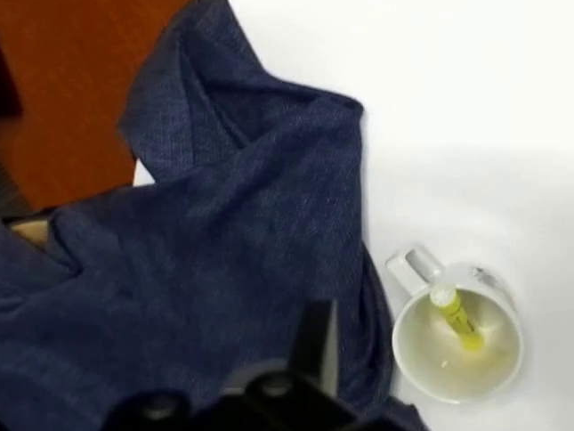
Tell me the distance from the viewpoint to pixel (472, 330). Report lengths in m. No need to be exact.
It's roughly 0.49 metres from the lens.

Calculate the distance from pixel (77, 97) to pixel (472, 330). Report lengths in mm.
Around 1168 millimetres, point to point.

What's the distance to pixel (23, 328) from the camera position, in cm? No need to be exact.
83 centimetres, roughly.

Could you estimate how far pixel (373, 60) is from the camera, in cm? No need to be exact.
52 centimetres.

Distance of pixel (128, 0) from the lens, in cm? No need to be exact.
137 centimetres from the camera.

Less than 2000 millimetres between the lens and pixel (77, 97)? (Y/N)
Y.

